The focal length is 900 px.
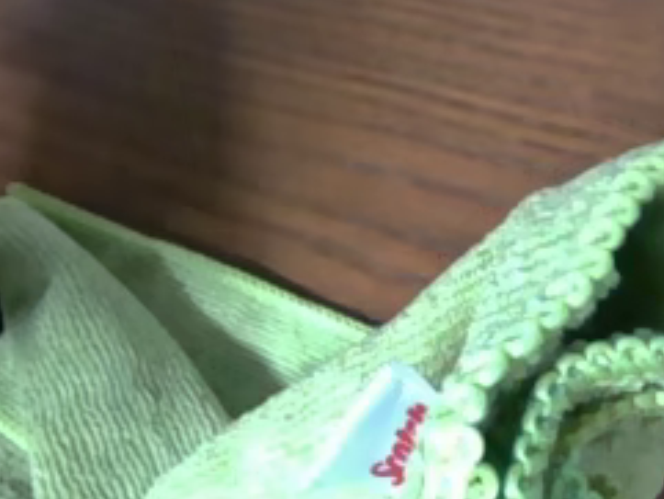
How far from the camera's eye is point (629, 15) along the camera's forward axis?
0.25 metres

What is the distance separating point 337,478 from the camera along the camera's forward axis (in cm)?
15.2

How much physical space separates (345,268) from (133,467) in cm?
7.4

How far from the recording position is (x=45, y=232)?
0.846ft

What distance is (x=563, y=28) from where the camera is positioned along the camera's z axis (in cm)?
25.7

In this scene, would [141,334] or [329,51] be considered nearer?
[141,334]

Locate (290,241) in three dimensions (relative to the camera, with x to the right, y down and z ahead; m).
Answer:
(-0.010, -0.002, 0.257)

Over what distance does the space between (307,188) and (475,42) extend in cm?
6.5

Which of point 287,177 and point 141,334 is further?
point 287,177

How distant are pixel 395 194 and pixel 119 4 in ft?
0.38

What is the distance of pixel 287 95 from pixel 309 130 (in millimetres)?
14

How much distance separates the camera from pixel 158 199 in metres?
0.27

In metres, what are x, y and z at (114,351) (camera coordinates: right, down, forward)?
(-0.053, 0.026, 0.238)

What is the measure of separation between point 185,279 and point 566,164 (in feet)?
0.36

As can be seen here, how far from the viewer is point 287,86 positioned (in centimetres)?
27.6

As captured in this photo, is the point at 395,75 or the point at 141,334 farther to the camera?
the point at 395,75

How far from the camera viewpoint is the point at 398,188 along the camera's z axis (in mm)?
254

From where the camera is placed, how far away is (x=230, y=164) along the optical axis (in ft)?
0.89

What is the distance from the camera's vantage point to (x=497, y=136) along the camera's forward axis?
251 millimetres

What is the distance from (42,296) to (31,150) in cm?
6.3

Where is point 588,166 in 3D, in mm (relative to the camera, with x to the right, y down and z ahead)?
(70, -23, 239)
